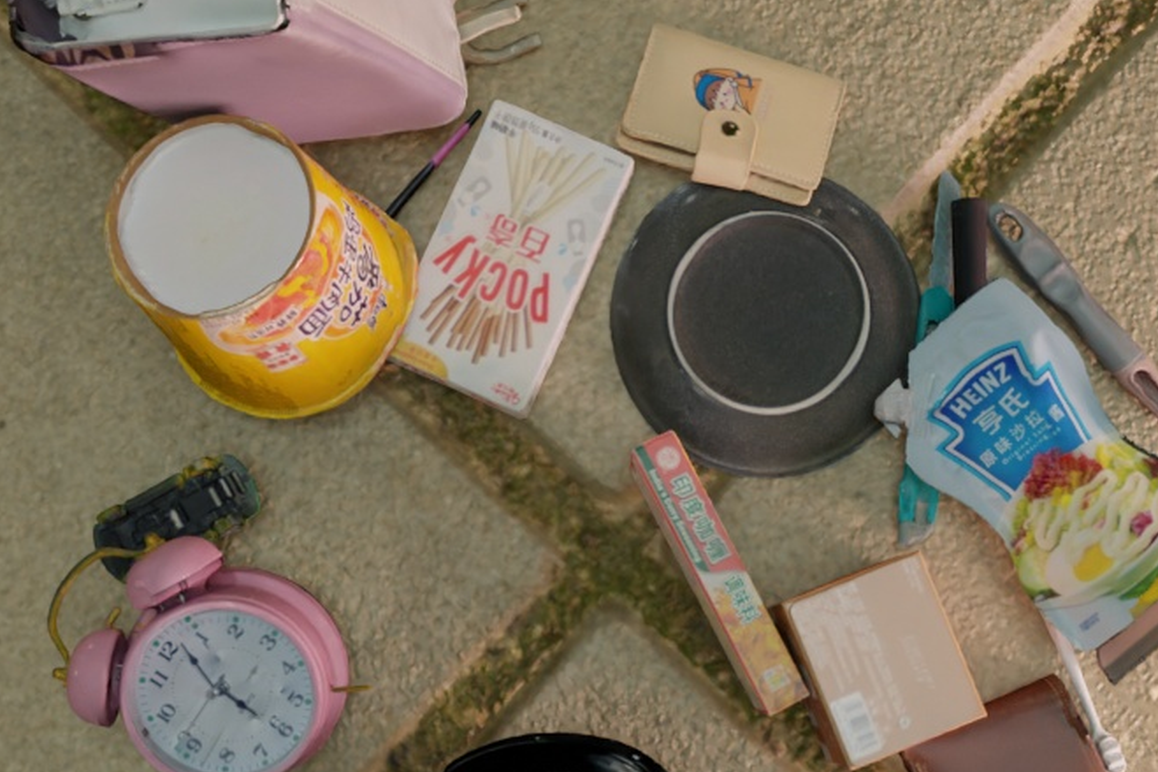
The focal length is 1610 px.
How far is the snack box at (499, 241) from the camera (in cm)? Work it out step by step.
Opposite edges: (563, 126), (450, 388)
True size: about 15.8 cm
Apparent size = sqrt((563 - 450)^2 + (388 - 126)^2) = 285 px
Distance from the camera = focal length * true size / apparent size = 1610 * 15.8 / 285 = 89.3 cm
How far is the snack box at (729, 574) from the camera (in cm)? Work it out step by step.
Opposite edges: (647, 439), (787, 709)
True size: about 16.3 cm
Apparent size = sqrt((787 - 647)^2 + (709 - 439)^2) = 304 px
Distance from the camera = focal length * true size / apparent size = 1610 * 16.3 / 304 = 86.3 cm
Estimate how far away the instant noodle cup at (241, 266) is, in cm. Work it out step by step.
Opposite edges: (123, 171), (382, 367)
True size: about 16.7 cm
Apparent size = sqrt((382 - 123)^2 + (367 - 171)^2) = 325 px
Distance from the camera = focal length * true size / apparent size = 1610 * 16.7 / 325 = 82.7 cm
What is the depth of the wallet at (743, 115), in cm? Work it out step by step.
Opposite edges: (632, 88), (830, 150)
True size: about 11.6 cm
Apparent size = sqrt((830 - 632)^2 + (150 - 88)^2) = 207 px
Distance from the camera = focal length * true size / apparent size = 1610 * 11.6 / 207 = 90.2 cm
